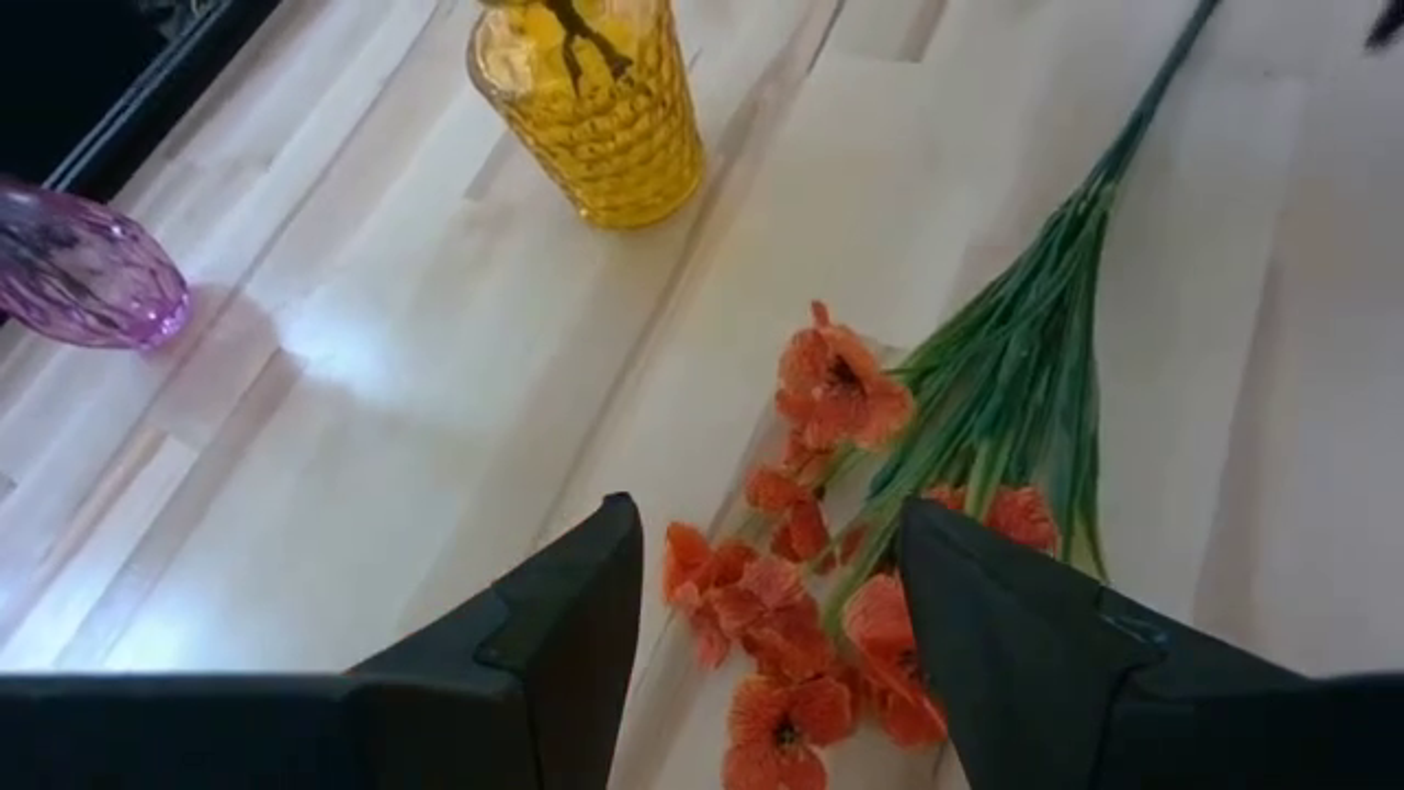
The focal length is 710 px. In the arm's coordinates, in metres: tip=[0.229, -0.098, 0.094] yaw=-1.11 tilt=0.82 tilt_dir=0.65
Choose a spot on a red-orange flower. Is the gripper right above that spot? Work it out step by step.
Red-orange flower: pixel (793, 716)
Spot straight below the gripper: (817, 625)
Offset right in the picture ~ -0.008 m
Offset up in the picture ~ -0.024 m
Picture right, in the arm's axes = (cos(yaw), sin(yaw)) = (cos(-1.11), sin(-1.11)) = (0.445, -0.896)
Picture up, in the arm's axes = (-sin(yaw), cos(yaw)) = (0.896, 0.445)
Move = offset right * picture right + offset up * picture up = -0.008 * (0.445, -0.896) + (-0.024) * (0.896, 0.445) = (-0.025, -0.004) m
Target = tip + move = (0.229, -0.098) + (-0.025, -0.004) = (0.204, -0.102) m
Distance to move = sqrt((-0.025)**2 + (-0.004)**2) = 0.025 m
Lined up (within 0.02 m)? 0.025 >= 0.02, so no
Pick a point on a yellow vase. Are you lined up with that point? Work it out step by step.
Yellow vase: pixel (578, 73)
Spot straight below the gripper: (817, 625)
Offset right in the picture ~ -0.060 m
Offset up in the picture ~ 0.162 m
Picture right, in the arm's axes = (cos(yaw), sin(yaw)) = (cos(-1.11), sin(-1.11)) = (0.445, -0.896)
Picture up, in the arm's axes = (-sin(yaw), cos(yaw)) = (0.896, 0.445)
Move = offset right * picture right + offset up * picture up = -0.060 * (0.445, -0.896) + 0.162 * (0.896, 0.445) = (0.118, 0.126) m
Target = tip + move = (0.229, -0.098) + (0.118, 0.126) = (0.347, 0.028) m
Distance to move = sqrt(0.118**2 + 0.126**2) = 0.173 m
Lined up (within 0.02 m)? 0.173 >= 0.02, so no
